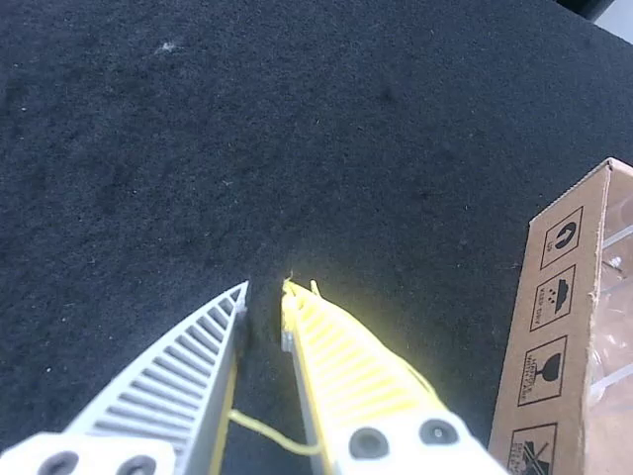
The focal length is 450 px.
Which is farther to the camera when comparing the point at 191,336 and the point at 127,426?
the point at 191,336

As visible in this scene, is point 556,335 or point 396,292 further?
point 396,292

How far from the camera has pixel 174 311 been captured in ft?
0.56

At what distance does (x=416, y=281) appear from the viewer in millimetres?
198

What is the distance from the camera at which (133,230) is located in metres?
0.18

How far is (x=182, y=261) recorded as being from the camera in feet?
0.59

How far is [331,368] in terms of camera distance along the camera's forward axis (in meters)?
0.10

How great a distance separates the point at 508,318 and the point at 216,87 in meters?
0.18

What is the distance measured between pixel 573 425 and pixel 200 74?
0.703ft

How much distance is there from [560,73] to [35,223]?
31.6 centimetres

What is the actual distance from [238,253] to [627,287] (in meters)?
0.19

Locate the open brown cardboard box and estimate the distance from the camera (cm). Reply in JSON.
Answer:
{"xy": [554, 328], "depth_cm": 16.1}

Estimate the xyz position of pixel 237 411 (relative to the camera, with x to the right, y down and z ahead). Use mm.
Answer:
(-24, 62, 157)

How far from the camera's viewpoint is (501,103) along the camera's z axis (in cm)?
27.0

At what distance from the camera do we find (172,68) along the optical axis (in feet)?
0.75

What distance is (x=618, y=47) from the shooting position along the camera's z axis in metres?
0.33

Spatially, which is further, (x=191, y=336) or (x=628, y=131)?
(x=628, y=131)

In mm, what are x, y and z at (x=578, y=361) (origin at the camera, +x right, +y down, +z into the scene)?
(84, 40, 140)
